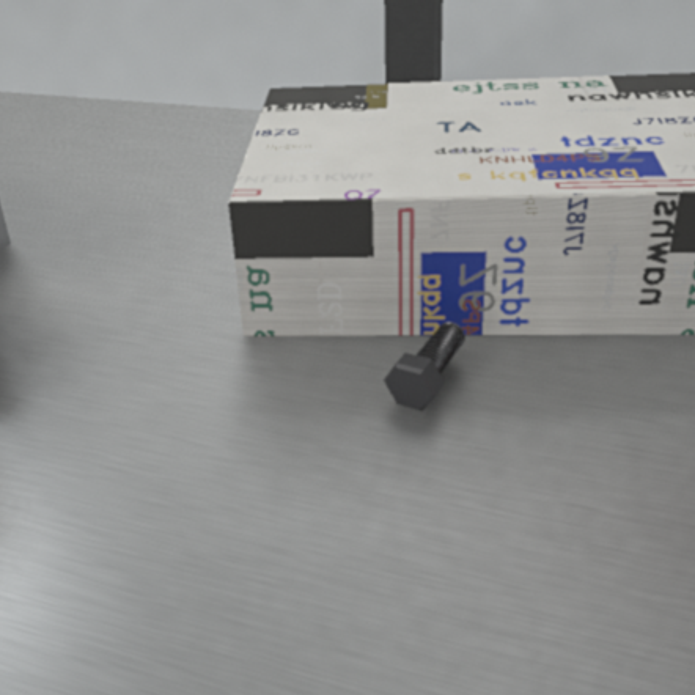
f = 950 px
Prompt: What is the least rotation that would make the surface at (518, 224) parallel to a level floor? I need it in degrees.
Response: 90

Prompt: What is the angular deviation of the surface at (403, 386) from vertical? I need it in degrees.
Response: 0

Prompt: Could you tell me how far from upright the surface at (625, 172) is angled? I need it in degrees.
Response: 90

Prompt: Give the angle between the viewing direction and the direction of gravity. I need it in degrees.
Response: 57

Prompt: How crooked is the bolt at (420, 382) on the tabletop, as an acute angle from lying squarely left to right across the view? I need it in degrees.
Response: 62

